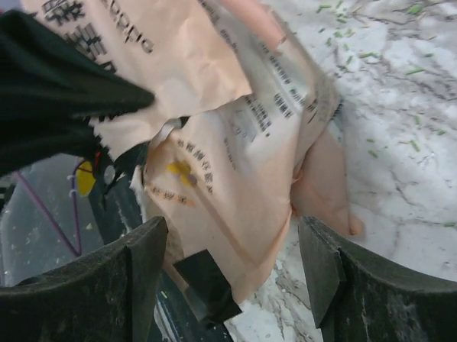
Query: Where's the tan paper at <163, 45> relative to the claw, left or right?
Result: Left
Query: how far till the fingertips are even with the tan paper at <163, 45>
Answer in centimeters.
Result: Approximately 8.3 cm
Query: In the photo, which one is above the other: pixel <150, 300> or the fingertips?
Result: The fingertips
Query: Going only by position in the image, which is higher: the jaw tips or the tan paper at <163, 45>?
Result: The tan paper at <163, 45>
